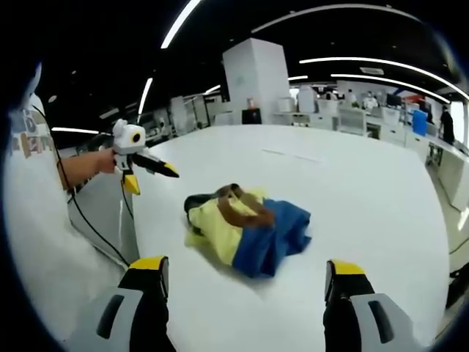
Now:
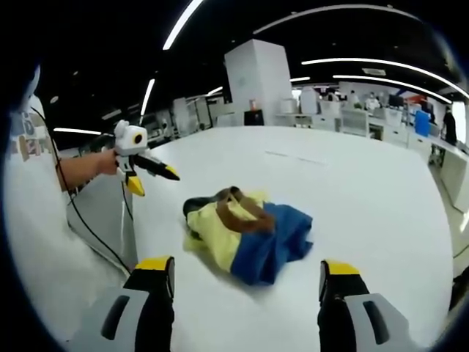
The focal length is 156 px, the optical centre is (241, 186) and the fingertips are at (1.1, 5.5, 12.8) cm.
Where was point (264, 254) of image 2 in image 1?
[265, 248]
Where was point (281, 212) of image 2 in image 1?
[280, 208]
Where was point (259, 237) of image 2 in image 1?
[260, 232]
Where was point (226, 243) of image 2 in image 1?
[228, 238]
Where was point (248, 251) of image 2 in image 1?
[249, 245]
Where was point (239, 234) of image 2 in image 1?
[241, 229]
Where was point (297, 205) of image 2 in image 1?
[295, 201]
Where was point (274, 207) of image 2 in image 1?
[273, 203]
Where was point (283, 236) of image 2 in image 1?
[282, 231]
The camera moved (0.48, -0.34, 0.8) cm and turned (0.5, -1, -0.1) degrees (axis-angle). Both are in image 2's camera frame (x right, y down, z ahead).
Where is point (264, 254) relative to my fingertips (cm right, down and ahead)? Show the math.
Match in image 1: (265, 248)
Lens distortion: small
With the camera's turn undone = (265, 248) rotated by (-0.5, 1, 0.1) degrees = (268, 250)
Disparity in x = 268 - 264 = 4 px, too small to triangulate
Estimated depth ≈ 17.6 cm
Right of the camera ≈ 2.8 cm
Down from the camera ≈ 8.3 cm
From the fingertips = (right, down, depth) - fingertips = (2.8, 8.3, 17.6) - (1.1, 5.5, 12.8) = (1.7, 2.8, 4.8) cm
Would closing now pinch that exact spot? no
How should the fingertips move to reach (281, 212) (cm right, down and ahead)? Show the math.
Match in image 1: (280, 208)
Lens distortion: small
With the camera's turn undone = (280, 208) rotated by (-0.5, 1, 0.1) degrees = (283, 210)
Disparity in x = 283 - 281 = 2 px, too small to triangulate
Estimated depth ≈ 23.3 cm
Right of the camera = (x - centre x) · depth / focal length = (281 - 241) · 23.3 / 156 = 6.0 cm
Down from the camera = (y - centre y) · depth / focal length = (212 - 186) · 23.3 / 156 = 3.9 cm
From the fingertips = (right, down, depth) - fingertips = (6.0, 3.9, 23.3) - (1.1, 5.5, 12.8) = (4.9, -1.6, 10.5) cm
Would closing now pinch that exact spot? no
